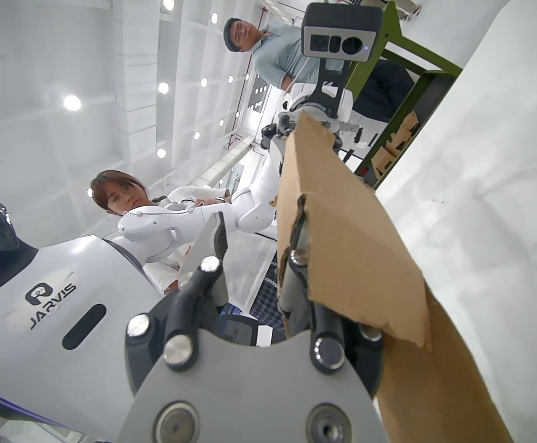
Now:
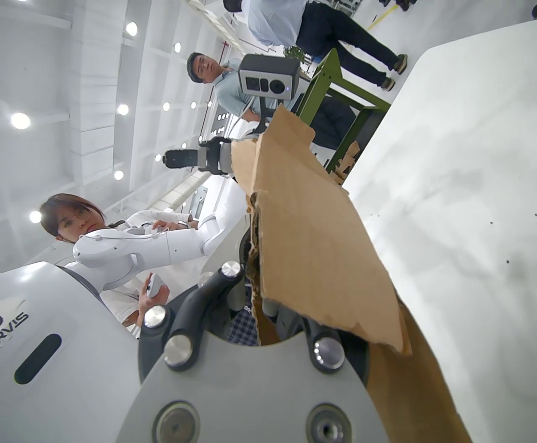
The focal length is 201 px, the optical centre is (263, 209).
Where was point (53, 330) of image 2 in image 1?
[99, 301]
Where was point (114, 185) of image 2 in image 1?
[158, 162]
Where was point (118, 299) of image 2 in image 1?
[161, 268]
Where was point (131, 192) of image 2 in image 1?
[173, 169]
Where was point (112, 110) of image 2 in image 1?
[153, 89]
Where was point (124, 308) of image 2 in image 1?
[166, 277]
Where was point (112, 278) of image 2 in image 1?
[154, 252]
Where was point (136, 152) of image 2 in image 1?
[177, 130]
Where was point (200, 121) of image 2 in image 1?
[237, 96]
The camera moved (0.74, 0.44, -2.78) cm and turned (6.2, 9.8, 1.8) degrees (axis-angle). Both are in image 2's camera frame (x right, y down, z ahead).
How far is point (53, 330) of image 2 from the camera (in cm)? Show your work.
Same point in image 1: (99, 301)
Lens distortion: too large to triangulate
Depth ≈ 26.1 cm
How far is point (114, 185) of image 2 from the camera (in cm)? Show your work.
Same point in image 1: (158, 162)
Lens distortion: small
Without the rotation = (158, 162) rotated by (-6.2, -9.8, -1.8) degrees = (111, 185)
Shift in x = 111 - 114 = -3 px, too small to triangulate
Depth ≈ 438.1 cm
